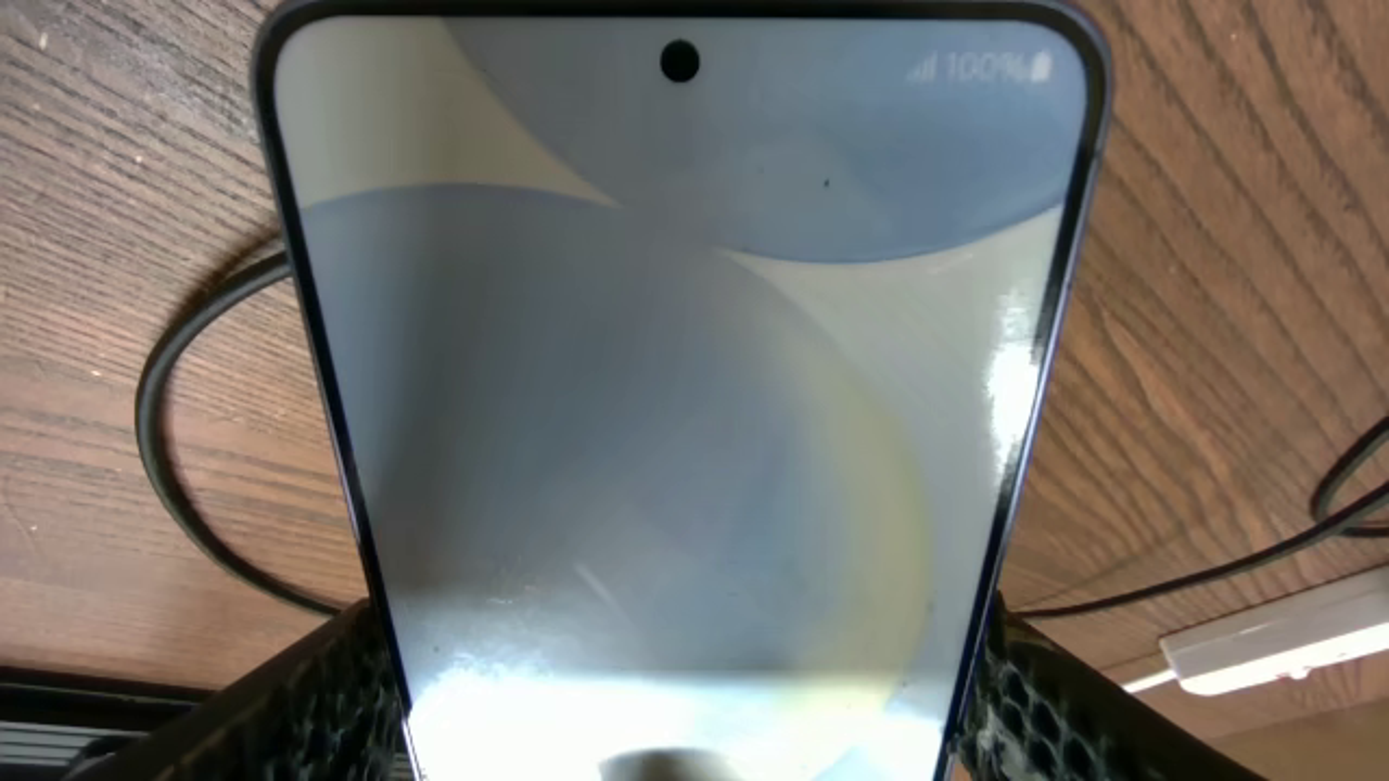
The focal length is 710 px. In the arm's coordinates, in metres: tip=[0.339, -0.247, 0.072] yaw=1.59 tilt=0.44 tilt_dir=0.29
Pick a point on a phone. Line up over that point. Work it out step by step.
Phone: at (682, 226)
Where the gripper would land: (689, 641)
Gap right in the picture: about 0.001 m
Gap up in the picture: about 0.055 m
Picture right, in the arm's axes = (cos(yaw), sin(yaw)) = (cos(1.59), sin(1.59)) = (-0.019, 1.000)
Picture up, in the arm's axes = (-sin(yaw), cos(yaw)) = (-1.000, -0.019)
Move = gap right * picture right + gap up * picture up = 0.001 * (-0.019, 1.000) + 0.055 * (-1.000, -0.019) = (-0.055, 0.000) m
New position = tip + move = (0.339, -0.247) + (-0.055, 0.000) = (0.284, -0.247) m
Length of the move = sqrt((-0.055)^2 + 0.000^2) = 0.055 m
Lined up before the move (within 0.02 m)? 0.055 >= 0.02, so no
